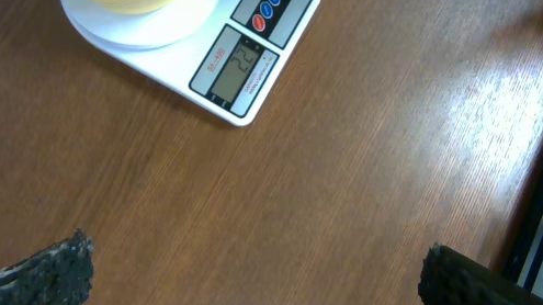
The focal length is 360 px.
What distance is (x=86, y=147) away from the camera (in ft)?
1.010

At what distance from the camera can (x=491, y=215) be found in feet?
1.078

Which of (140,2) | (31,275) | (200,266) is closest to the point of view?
(31,275)

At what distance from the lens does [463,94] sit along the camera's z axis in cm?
34.2

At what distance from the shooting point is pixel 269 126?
32.3 cm

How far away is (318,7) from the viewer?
0.343 metres

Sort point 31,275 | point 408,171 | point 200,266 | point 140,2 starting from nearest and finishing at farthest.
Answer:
1. point 31,275
2. point 140,2
3. point 200,266
4. point 408,171

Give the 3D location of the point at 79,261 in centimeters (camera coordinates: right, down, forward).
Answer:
(-4.8, 2.7, 8.9)

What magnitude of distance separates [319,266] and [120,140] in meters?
0.205

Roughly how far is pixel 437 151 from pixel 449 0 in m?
0.157

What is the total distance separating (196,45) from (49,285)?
25.8 centimetres

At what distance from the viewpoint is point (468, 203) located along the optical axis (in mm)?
328

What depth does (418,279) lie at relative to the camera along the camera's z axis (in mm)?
316

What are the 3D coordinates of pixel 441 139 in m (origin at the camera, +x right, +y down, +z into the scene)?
(0.158, -0.012, 0.334)

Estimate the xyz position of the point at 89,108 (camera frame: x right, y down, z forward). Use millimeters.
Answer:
(-163, -40, 313)

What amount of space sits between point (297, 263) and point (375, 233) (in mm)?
74

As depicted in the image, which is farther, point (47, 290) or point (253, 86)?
point (253, 86)

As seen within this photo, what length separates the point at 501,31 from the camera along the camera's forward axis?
354 millimetres

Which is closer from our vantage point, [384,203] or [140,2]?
[140,2]

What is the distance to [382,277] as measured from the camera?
31.4 centimetres

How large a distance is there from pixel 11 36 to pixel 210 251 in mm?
268

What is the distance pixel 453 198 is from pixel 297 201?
0.468 feet

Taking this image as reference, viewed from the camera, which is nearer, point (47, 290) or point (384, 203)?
point (47, 290)
